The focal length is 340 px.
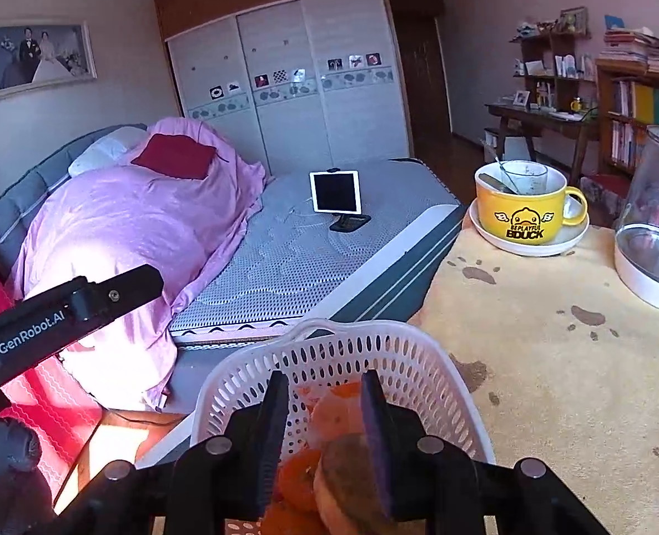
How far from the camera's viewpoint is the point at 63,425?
0.933 m

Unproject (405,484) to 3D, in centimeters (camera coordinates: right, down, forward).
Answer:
(1.8, 5.0, 6.7)

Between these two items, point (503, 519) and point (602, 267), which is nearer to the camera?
point (503, 519)

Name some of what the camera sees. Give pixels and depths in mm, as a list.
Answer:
- banana (372,527): 103 mm
- white basket (461,405): 179 mm
- oranges (297,488): 160 mm
- yellow mug (522,211): 369 mm
- paw-print tablecloth (605,372): 217 mm

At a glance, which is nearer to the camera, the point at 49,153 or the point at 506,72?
the point at 49,153

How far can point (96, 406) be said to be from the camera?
1.126 metres

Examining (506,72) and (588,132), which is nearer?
(588,132)

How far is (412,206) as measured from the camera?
58.25 inches

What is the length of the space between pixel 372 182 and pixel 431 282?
1.606m

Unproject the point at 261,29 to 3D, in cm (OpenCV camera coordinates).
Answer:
(-67.9, -247.7, 286.5)

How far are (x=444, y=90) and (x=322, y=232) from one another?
4593 mm

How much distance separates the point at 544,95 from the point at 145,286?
2768 millimetres

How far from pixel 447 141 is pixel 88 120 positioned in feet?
14.231

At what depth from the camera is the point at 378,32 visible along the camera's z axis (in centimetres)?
282.7

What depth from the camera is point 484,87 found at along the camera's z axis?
325.1 centimetres

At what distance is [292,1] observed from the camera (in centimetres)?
269.9

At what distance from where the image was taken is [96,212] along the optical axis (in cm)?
103.5

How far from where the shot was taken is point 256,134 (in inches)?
134.72
